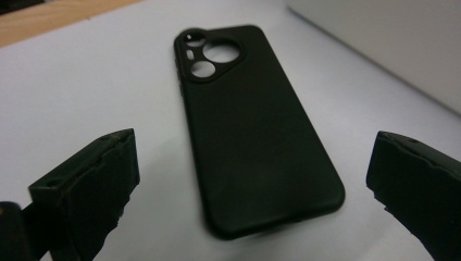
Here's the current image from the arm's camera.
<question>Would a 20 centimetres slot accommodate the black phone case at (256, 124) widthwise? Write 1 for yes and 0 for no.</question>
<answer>1</answer>
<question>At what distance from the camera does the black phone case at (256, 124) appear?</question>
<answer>Its depth is about 14.8 centimetres.</answer>
